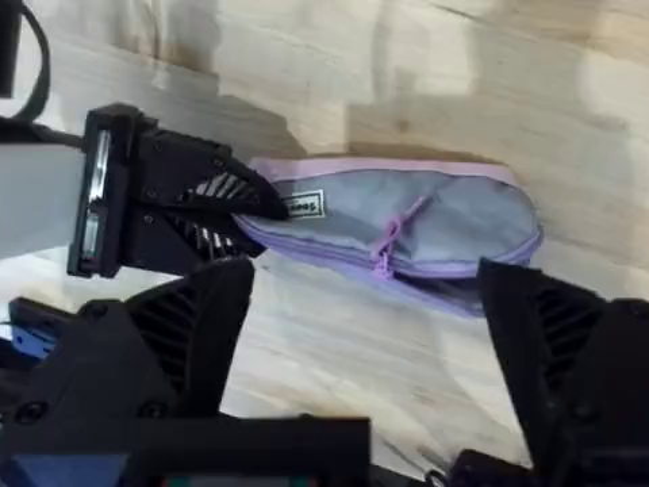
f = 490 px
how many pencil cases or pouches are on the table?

just one

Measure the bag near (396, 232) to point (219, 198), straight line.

119 millimetres

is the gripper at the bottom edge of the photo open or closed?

it's open, with its two black fingers spread wide apart.

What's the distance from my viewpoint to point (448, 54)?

335 millimetres

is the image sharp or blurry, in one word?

blurry

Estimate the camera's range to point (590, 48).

309 millimetres

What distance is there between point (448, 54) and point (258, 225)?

175 millimetres

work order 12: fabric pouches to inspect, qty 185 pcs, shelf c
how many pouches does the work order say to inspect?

185 pcs

